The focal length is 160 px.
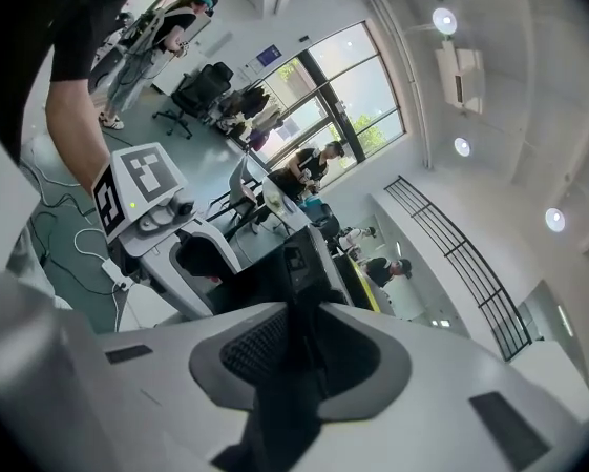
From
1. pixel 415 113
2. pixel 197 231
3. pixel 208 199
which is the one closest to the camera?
pixel 197 231

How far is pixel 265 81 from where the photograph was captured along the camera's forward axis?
266.2 centimetres

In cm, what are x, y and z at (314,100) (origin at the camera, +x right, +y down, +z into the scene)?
(48.0, -344.1, 321.9)

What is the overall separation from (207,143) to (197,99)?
35.57 inches

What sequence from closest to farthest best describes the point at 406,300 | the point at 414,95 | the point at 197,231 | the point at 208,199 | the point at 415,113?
the point at 197,231
the point at 208,199
the point at 414,95
the point at 415,113
the point at 406,300

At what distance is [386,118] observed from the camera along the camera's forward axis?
363.8 centimetres

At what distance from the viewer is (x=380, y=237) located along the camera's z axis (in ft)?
19.157

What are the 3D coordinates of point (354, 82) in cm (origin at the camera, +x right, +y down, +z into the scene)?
(151.9, -394.6, 288.4)

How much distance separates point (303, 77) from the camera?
8.956ft

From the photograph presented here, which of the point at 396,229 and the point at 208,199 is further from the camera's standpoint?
the point at 396,229

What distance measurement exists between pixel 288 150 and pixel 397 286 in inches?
225.73

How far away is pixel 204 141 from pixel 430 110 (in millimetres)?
5786

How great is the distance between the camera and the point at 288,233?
338.7 cm

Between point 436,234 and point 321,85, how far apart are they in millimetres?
4942

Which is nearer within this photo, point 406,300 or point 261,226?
point 261,226

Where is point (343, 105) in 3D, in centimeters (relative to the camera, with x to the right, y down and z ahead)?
(129.8, -347.0, 334.1)

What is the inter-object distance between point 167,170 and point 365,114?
17.312 feet

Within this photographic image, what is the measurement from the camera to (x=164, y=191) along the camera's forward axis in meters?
0.148

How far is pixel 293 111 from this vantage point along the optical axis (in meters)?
3.359

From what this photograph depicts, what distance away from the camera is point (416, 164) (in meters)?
4.472

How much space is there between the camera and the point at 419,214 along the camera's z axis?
3994 mm

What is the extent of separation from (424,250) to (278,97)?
5.441 m

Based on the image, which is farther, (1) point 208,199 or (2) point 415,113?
(2) point 415,113
